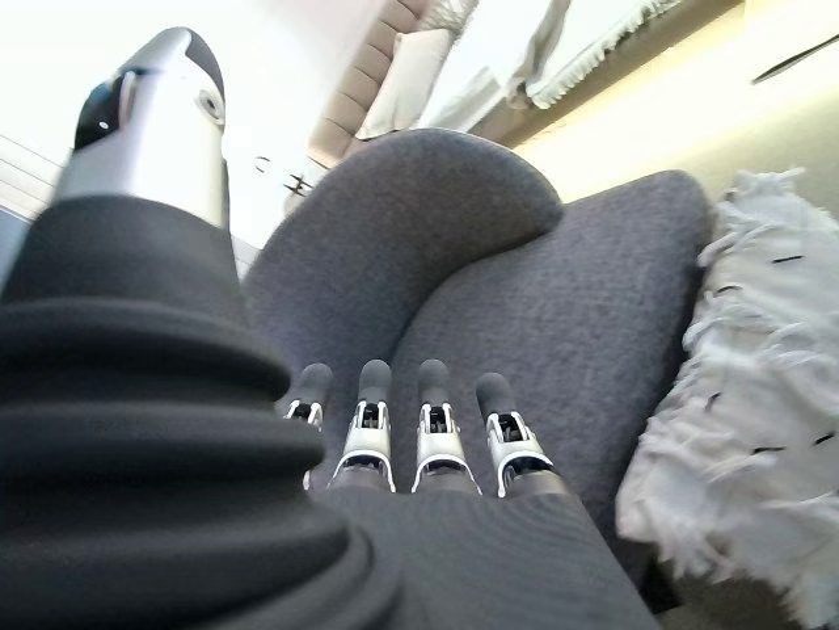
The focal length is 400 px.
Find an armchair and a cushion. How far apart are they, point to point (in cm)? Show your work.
Armchair: at (525, 302), depth ≈ 62.3 cm
Cushion: at (749, 420), depth ≈ 37.2 cm
Offset across the image ≈ 15.5 cm
Depth offset = 62.3 - 37.2 = 25.1 cm
Total distance = √(offset across the image² + depth offset²) = √(15.5² + 25.1²) = 29.5 cm
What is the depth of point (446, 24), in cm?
223.3
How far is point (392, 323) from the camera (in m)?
0.986
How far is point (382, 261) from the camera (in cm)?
94.7
